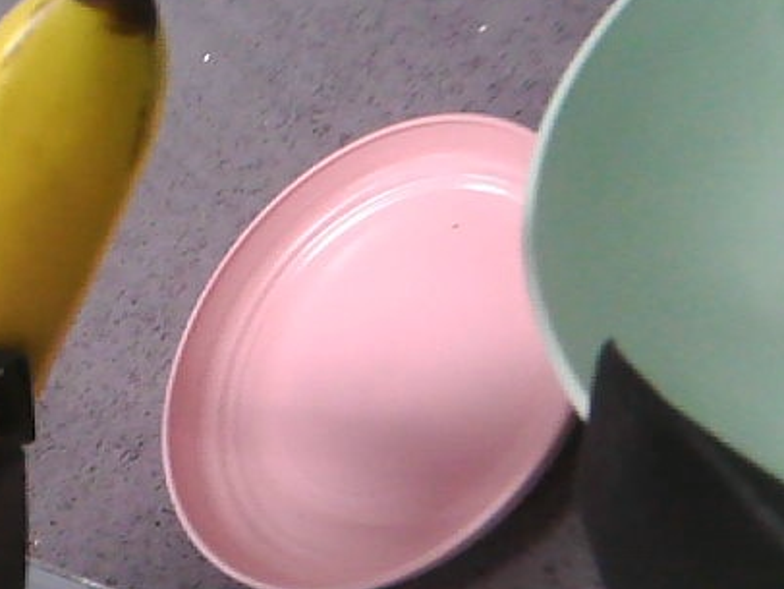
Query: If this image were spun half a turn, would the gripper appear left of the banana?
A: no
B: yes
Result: B: yes
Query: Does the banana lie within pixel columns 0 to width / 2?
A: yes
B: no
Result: A: yes
